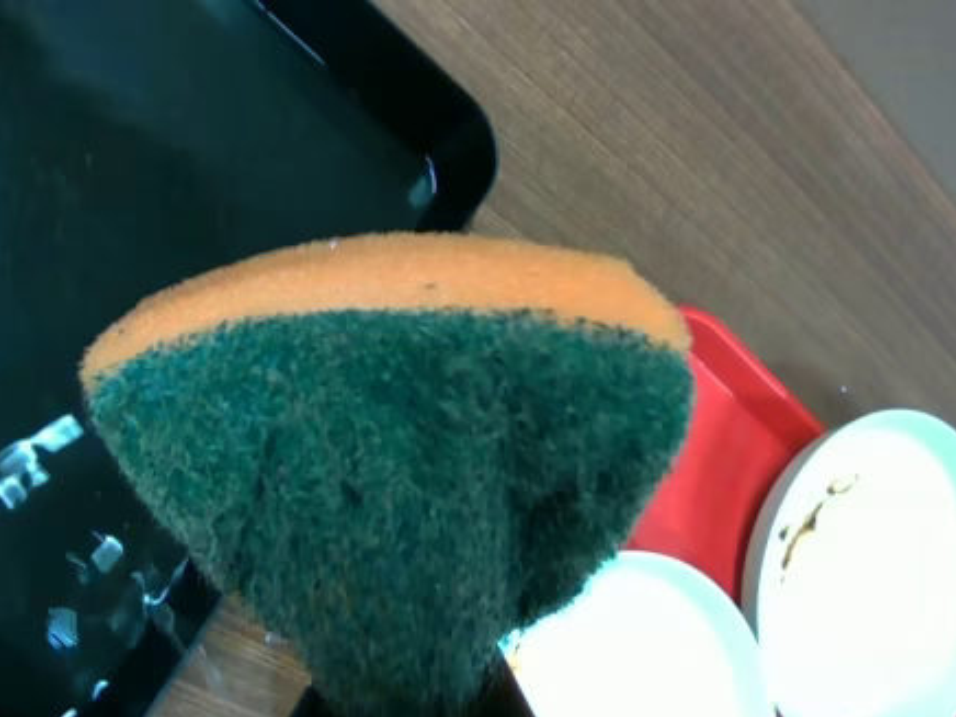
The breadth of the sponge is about 5cm.
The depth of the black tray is 25cm.
